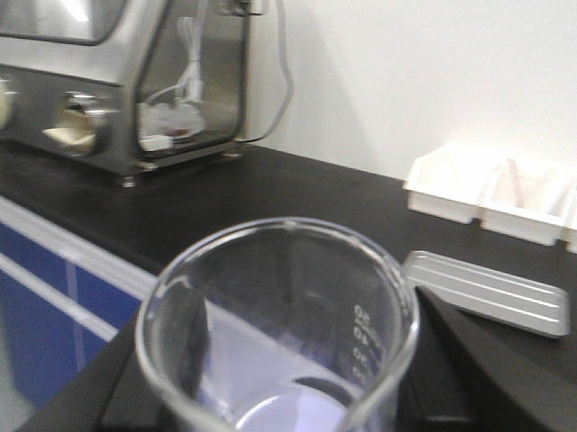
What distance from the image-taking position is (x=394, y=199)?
3.547 feet

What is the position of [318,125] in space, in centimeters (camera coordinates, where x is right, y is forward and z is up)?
(9.5, 136.3, 22.9)

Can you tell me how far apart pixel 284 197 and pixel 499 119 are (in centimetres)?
54.5

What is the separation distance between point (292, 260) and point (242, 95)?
4.035ft

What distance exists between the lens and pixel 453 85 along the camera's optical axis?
3.632 feet

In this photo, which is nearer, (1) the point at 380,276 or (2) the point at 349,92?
(1) the point at 380,276

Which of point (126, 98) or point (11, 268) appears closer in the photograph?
point (126, 98)

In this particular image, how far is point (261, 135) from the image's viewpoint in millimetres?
1498

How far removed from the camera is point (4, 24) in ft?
4.074

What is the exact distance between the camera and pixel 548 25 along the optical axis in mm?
961

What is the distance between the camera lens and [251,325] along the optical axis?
0.114 metres

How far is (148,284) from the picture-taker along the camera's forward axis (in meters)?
0.752

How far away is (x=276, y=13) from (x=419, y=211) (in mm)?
756

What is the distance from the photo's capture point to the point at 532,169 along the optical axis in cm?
103.4

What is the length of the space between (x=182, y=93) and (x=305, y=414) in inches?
43.94

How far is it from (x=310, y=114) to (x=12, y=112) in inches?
32.63

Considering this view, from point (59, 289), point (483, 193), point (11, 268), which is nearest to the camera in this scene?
point (483, 193)

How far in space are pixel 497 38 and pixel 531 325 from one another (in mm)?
702

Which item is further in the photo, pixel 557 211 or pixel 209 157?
pixel 209 157

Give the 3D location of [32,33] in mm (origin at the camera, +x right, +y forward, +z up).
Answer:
(-633, 1113, 414)

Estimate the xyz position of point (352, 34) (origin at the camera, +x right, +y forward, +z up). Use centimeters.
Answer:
(17.6, 122.8, 45.6)

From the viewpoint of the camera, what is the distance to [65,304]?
99.0 cm

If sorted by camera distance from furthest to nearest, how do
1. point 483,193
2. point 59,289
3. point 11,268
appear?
point 11,268
point 59,289
point 483,193
